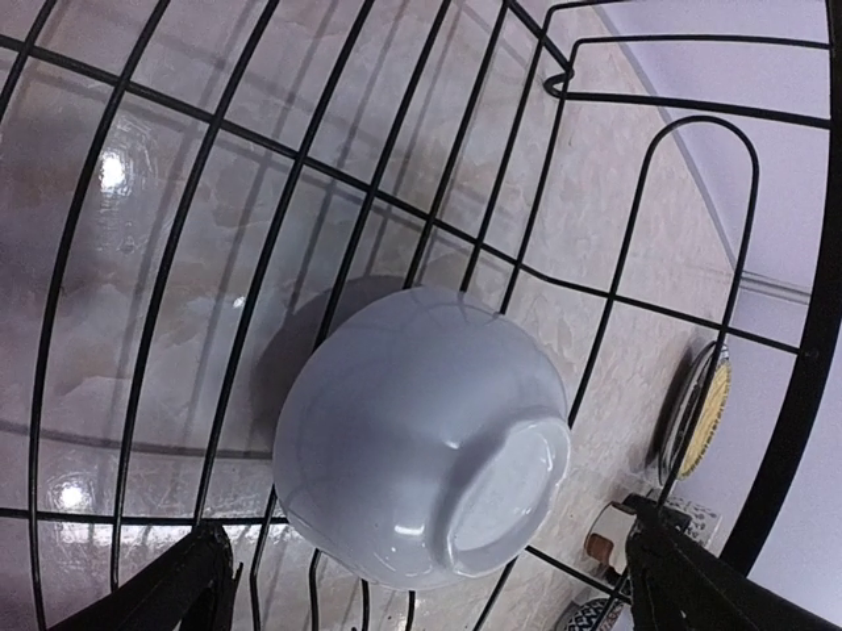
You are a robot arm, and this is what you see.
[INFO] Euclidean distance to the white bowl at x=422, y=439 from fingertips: 2.9 cm
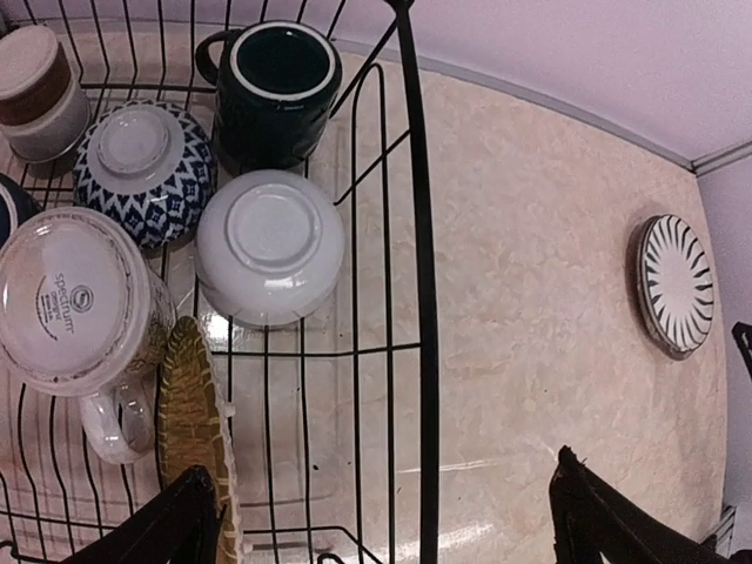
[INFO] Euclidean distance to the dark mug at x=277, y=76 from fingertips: 23.6 cm
